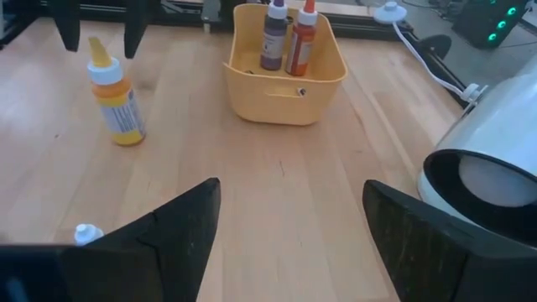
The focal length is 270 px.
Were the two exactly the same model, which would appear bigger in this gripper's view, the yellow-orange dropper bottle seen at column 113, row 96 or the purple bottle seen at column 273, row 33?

the yellow-orange dropper bottle

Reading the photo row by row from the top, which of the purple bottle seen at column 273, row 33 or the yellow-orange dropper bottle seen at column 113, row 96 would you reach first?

the purple bottle

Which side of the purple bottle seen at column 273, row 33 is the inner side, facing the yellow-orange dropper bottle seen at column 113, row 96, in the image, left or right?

left

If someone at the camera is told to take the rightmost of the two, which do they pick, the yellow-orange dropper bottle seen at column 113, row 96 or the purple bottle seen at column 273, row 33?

the purple bottle

